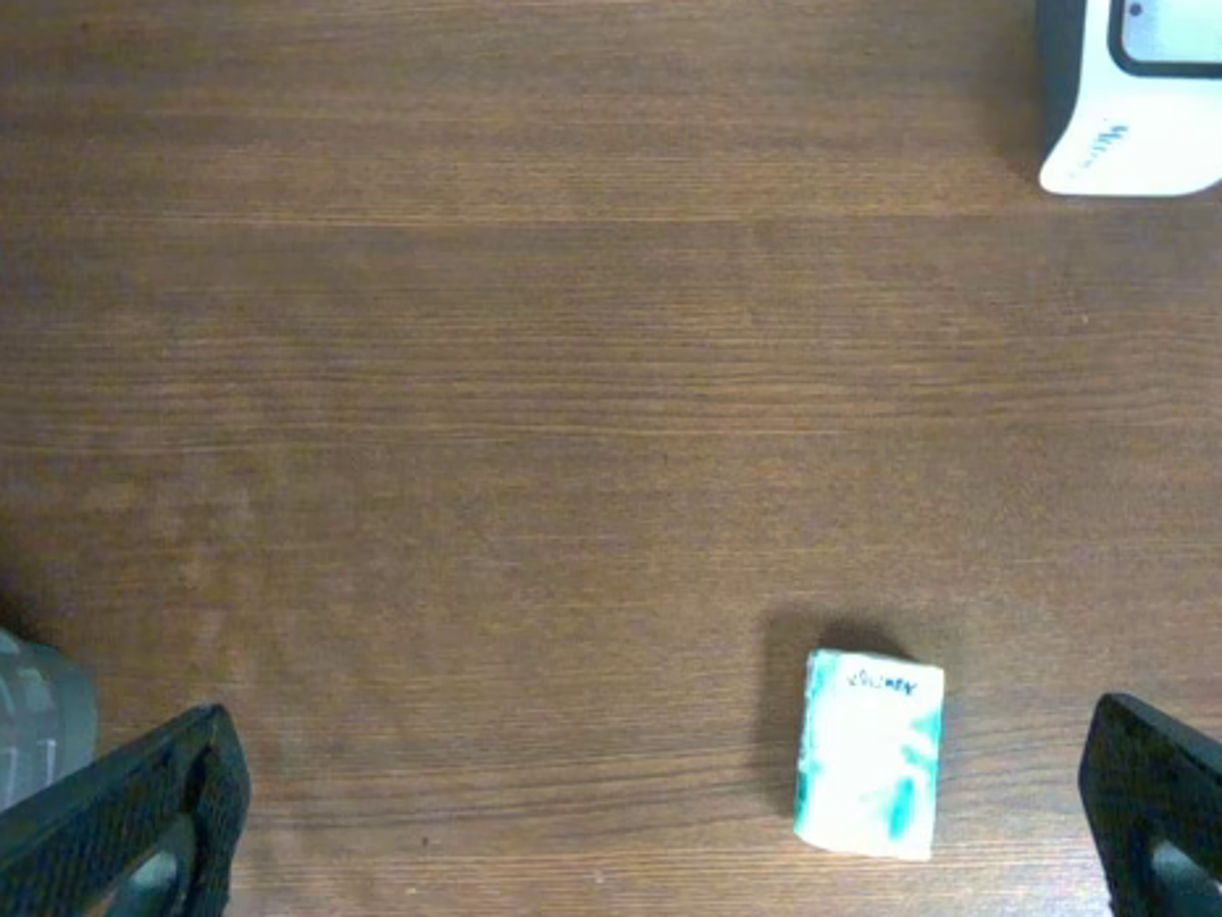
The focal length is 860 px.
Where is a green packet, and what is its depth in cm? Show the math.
Pixel: (873, 694)
Edge pixels: (861, 852), (879, 658)
Span in the image = sqrt((879 - 861)^2 + (852 - 658)^2) = 195 px
True span ≈ 7.6 cm
Depth = focal length * true span / span in the image = 860 * 7.6 / 195 = 33.5 cm
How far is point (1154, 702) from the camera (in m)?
0.375
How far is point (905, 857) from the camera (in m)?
0.338
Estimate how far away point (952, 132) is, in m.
0.422
